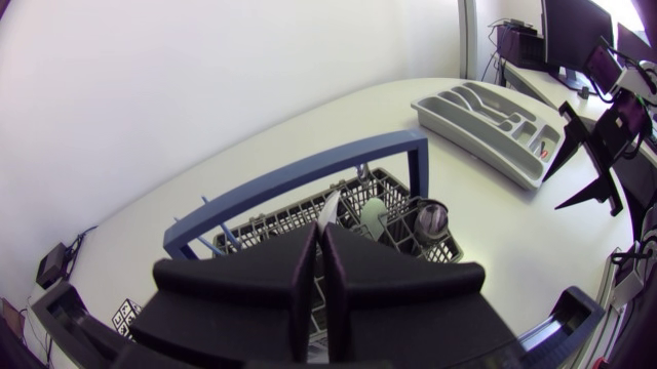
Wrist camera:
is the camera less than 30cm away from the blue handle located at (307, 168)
Yes

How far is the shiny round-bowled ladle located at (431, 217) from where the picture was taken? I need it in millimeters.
About 177mm

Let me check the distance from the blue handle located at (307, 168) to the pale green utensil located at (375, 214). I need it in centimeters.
About 9.8cm

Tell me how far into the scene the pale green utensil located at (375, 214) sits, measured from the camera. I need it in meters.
About 0.208m

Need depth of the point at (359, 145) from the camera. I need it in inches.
About 6.0in

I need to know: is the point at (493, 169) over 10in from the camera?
Yes

